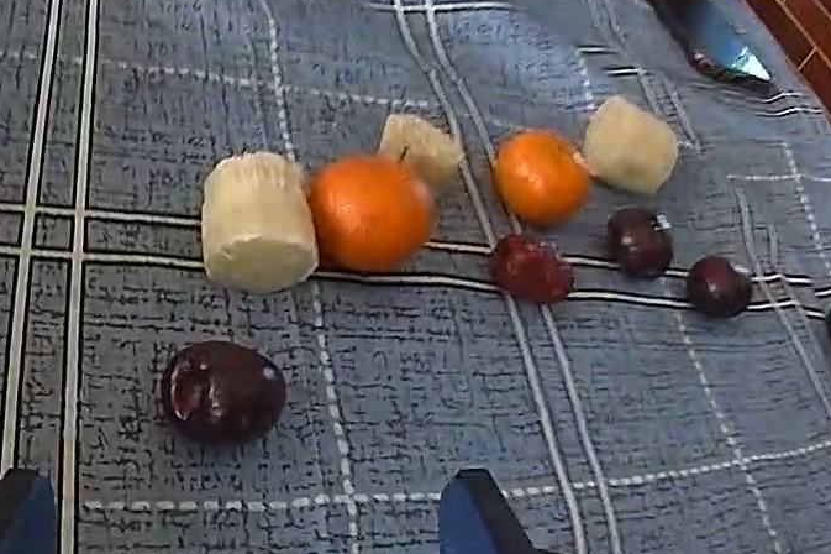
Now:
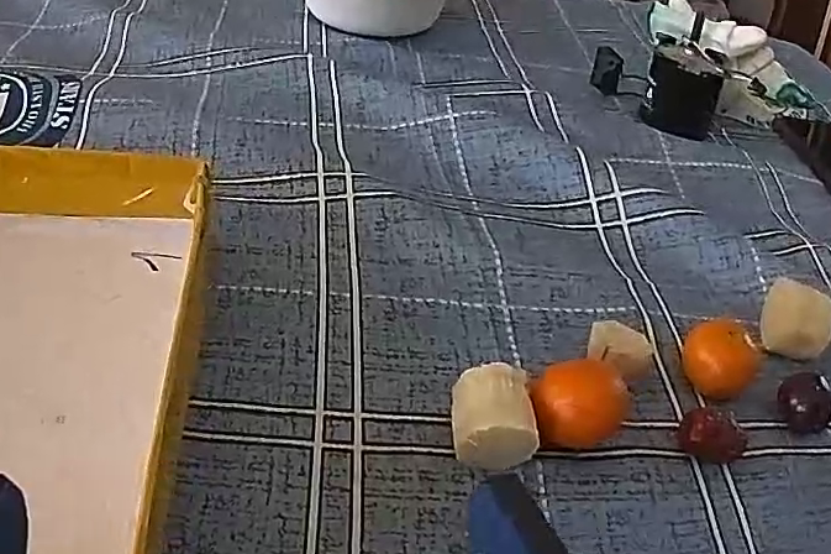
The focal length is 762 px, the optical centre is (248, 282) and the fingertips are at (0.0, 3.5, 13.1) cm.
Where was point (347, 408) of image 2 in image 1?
[67, 203]
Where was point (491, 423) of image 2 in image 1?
[255, 231]
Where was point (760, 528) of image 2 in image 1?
[587, 389]
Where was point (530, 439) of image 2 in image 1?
[305, 255]
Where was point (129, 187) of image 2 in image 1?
out of view
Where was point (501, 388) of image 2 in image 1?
[269, 186]
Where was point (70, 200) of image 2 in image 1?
out of view
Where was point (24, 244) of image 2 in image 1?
out of view
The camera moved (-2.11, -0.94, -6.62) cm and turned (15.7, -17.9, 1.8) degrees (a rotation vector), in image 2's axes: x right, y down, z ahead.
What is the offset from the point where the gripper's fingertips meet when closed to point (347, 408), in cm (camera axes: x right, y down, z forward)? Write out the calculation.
In image 1: (67, 203)
Lens distortion: too large to triangulate
Depth by eye ≈ 28.8 cm
Right of the camera = (x − centre x) × depth ÷ focal length = (347 − 248) × 28.8 ÷ 762 = 3.7 cm
Down from the camera = (y − centre y) × depth ÷ focal length = (408 − 282) × 28.8 ÷ 762 = 4.8 cm
Offset = (right, down, depth) − fingertips = (3.7, 4.8, 28.8) − (0.0, 3.5, 13.1) = (3.7, 1.3, 15.7) cm
Between the fingers? no
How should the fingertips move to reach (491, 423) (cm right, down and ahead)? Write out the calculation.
In image 1: (255, 231)
Lens distortion: too large to triangulate
Depth by eye ≈ 25.0 cm
Right of the camera ≈ 8.4 cm
Down from the camera ≈ 4.8 cm
Offset = (right, down, depth) − fingertips = (8.4, 4.8, 25.0) − (0.0, 3.5, 13.1) = (8.4, 1.3, 11.9) cm
Between the fingers? no
